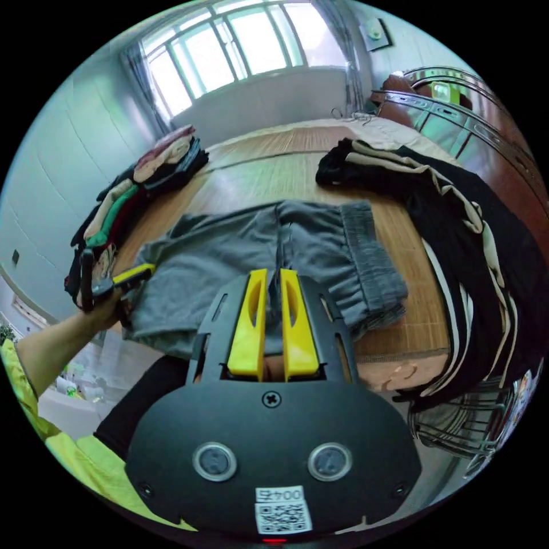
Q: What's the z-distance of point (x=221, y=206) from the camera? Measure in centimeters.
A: approximately 48.4 centimeters
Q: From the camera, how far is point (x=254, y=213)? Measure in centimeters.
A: approximately 34.0 centimeters
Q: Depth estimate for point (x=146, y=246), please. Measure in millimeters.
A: approximately 427 millimeters
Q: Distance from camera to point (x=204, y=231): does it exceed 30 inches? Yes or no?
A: no
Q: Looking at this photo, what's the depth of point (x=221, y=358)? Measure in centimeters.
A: approximately 6.2 centimeters
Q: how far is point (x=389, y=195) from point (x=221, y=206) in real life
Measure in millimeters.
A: approximately 517 millimeters
